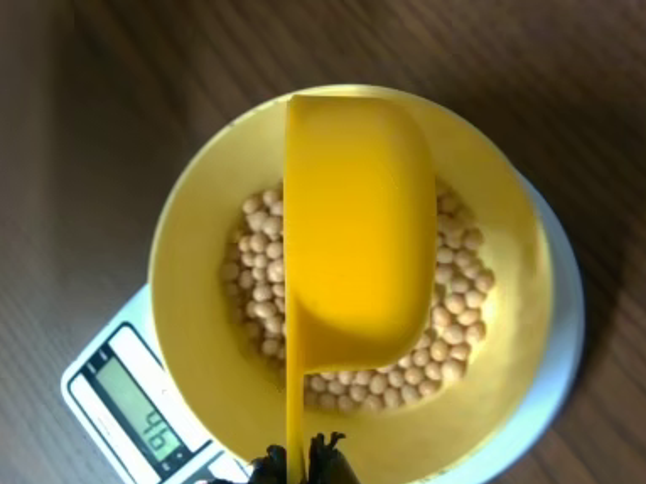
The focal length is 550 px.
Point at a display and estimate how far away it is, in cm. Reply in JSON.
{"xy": [145, 420], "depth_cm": 25.5}
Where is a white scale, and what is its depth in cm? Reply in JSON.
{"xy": [164, 454], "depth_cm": 25.4}
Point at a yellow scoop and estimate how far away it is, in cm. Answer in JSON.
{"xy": [360, 182], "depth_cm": 10.8}
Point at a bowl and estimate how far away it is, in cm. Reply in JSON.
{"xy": [409, 440], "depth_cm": 17.5}
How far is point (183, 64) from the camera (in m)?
0.26
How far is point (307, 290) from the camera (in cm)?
10.3
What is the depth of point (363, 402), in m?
0.20
